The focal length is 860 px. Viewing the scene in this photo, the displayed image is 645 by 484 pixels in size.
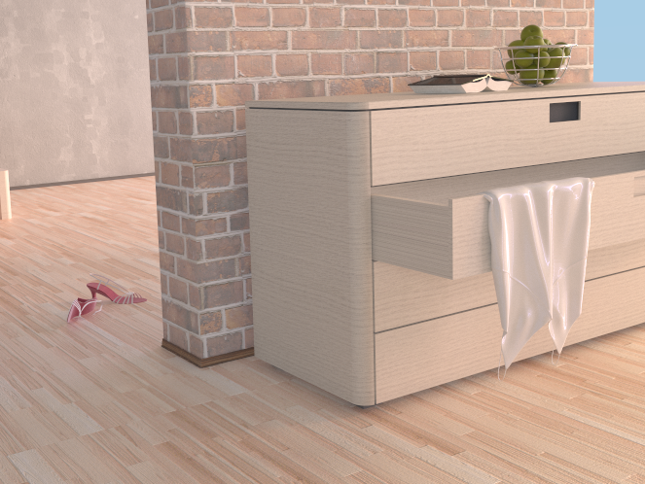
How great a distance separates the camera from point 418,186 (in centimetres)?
190

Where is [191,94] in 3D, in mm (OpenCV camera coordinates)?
(-291, -327, 1888)

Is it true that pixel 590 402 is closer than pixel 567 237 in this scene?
No

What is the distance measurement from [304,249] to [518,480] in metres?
0.62

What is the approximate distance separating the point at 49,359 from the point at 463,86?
3.85 ft

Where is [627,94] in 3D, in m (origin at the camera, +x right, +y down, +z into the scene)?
(0.72, -0.35, 2.07)

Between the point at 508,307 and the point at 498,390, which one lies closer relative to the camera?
the point at 508,307

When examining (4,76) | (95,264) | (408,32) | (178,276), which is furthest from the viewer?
(4,76)

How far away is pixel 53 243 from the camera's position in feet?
11.6

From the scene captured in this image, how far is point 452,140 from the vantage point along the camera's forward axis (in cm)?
175

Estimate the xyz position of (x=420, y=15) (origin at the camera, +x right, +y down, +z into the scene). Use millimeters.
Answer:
(258, -596, 2254)

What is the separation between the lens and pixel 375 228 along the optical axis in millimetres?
1654

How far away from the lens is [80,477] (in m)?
1.47

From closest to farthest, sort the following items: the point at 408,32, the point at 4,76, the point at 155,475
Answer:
the point at 155,475, the point at 408,32, the point at 4,76

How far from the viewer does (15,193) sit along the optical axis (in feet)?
16.7

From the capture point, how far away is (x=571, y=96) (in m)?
1.97

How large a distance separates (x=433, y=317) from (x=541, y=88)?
0.65m

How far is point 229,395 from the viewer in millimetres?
1837

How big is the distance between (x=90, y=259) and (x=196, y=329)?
132cm

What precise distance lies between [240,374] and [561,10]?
4.83ft

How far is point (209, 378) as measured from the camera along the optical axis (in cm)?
194

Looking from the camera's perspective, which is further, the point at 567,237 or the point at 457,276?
the point at 567,237

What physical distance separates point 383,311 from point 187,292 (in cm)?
54
